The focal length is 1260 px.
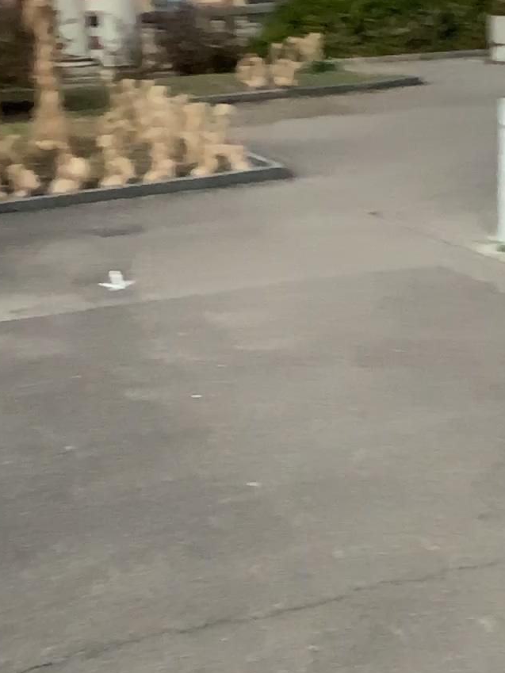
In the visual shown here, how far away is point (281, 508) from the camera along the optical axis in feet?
11.6

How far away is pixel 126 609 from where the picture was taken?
301cm

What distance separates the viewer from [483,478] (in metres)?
3.60

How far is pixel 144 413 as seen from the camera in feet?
14.2

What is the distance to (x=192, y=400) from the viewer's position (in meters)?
4.41

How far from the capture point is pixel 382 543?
3.26 metres
